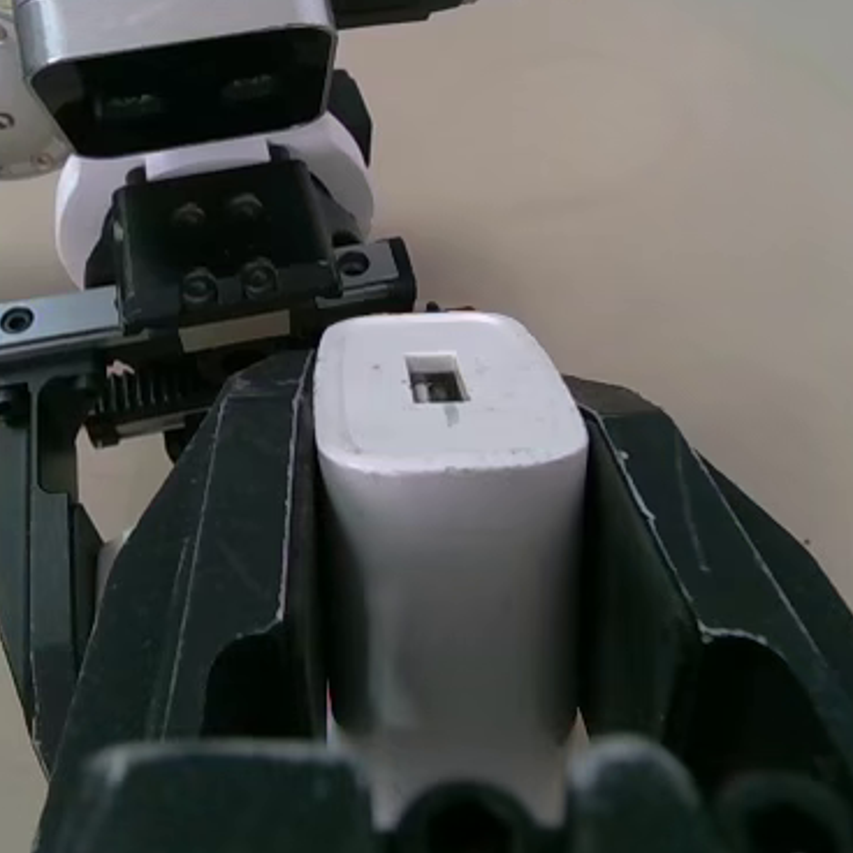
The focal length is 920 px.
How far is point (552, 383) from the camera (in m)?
0.079
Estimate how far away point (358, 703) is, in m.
0.075
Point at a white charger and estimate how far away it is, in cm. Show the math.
Location: (446, 531)
Edges: (330, 564), (576, 564)
Span in pixels = 576 - 330 = 246 px
Actual span ≈ 1.9 cm
Distance from the camera = focal length * actual span / span in pixels = 920 * 1.9 / 246 = 7.1 cm
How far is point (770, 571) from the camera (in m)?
0.062
